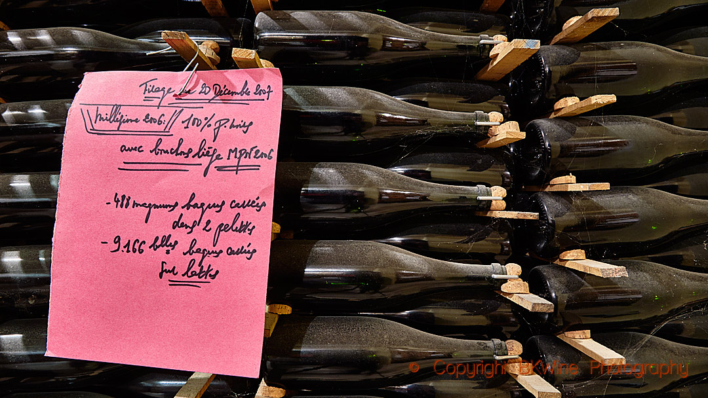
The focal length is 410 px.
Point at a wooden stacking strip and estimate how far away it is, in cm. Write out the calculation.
Location: (589, 265)
Opposite edges: (558, 256), (627, 275)
Apparent size = sqrt((627 - 558)^2 + (275 - 256)^2) = 72 px
Actual size ≈ 8.0 cm
Depth = focal length * actual size / apparent size = 410 * 8.0 / 72 = 45.6 cm
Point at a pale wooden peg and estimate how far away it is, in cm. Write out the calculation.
Location: (585, 25)
Opposite edges: (550, 42), (619, 8)
Apparent size = sqrt((619 - 550)^2 + (42 - 8)^2) = 77 px
Actual size ≈ 9.1 cm
Depth = focal length * actual size / apparent size = 410 * 9.1 / 77 = 48.5 cm
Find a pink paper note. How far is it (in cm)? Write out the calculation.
Location: (166, 219)
Opposite edges: (147, 365), (189, 72)
Apparent size = sqrt((189 - 147)^2 + (365 - 72)^2) = 296 px
Actual size ≈ 29.0 cm
Depth = focal length * actual size / apparent size = 410 * 29.0 / 296 = 40.2 cm
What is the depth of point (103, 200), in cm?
41.1
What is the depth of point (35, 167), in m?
0.480
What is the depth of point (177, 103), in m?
0.420
